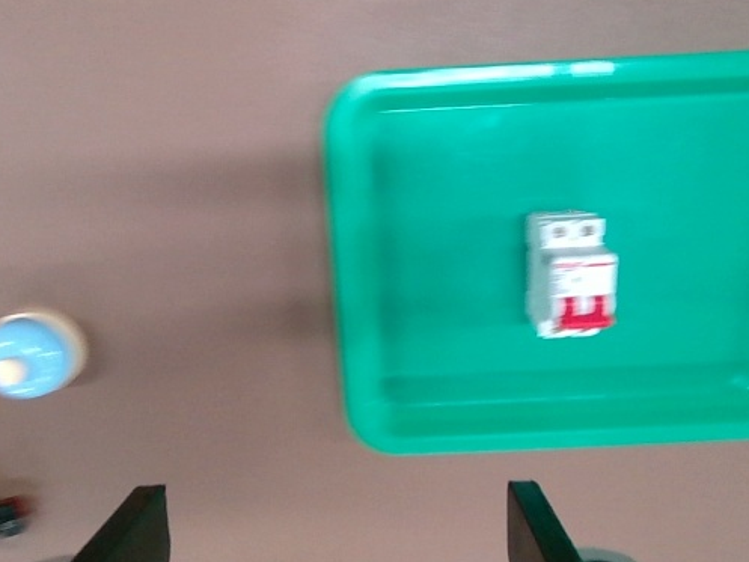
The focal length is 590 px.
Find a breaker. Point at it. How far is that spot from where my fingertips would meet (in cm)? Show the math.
Where the fingertips would meet: at (337, 493), depth ≈ 16.4 cm
Breaker: at (571, 270), depth ≈ 34.1 cm
Forward = object depth - fingertip depth = 34.1 - 16.4 = 17.7 cm
Right of the fingertips ≈ 12.6 cm
Down from the fingertips ≈ -6.6 cm
Distance = sqrt(forward^2 + right^2 + down^2) = sqrt(17.7^2 + 12.6^2 + (-6.6)^2) = 22.7 cm
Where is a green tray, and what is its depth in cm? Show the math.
Pixel: (712, 158)
Edge pixels: (587, 61), (607, 443)
Size in pixels = sqrt((607 - 587)^2 + (443 - 61)^2) = 383 px
True size ≈ 26.6 cm
Distance from the camera = focal length * true size / size in pixels = 590 * 26.6 / 383 = 41.0 cm
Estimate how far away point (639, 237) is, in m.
0.402
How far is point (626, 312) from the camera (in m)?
0.419
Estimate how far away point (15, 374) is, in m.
0.397
